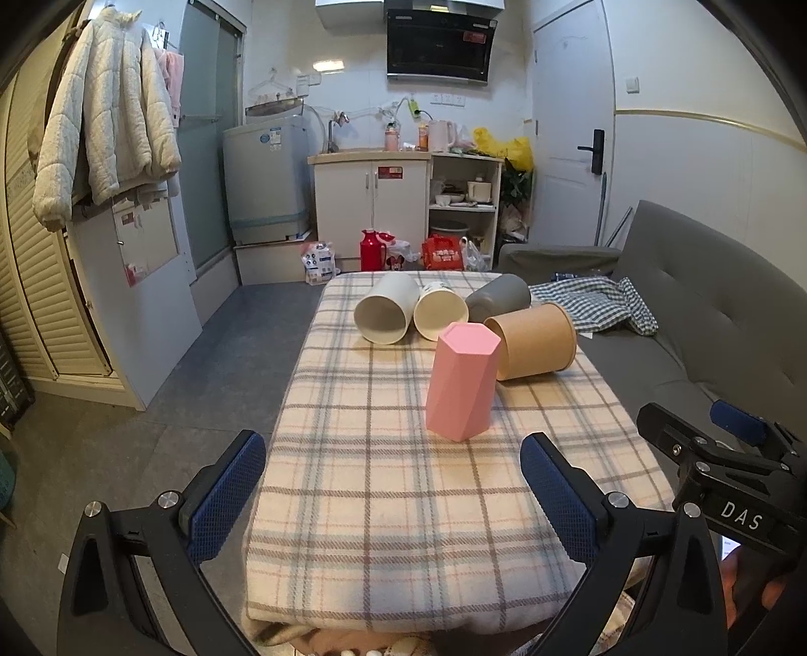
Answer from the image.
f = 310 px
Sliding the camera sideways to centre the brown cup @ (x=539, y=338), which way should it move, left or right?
right
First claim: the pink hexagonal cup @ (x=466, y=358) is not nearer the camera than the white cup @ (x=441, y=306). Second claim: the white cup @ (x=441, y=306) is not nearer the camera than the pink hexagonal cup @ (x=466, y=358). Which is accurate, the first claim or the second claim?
the second claim
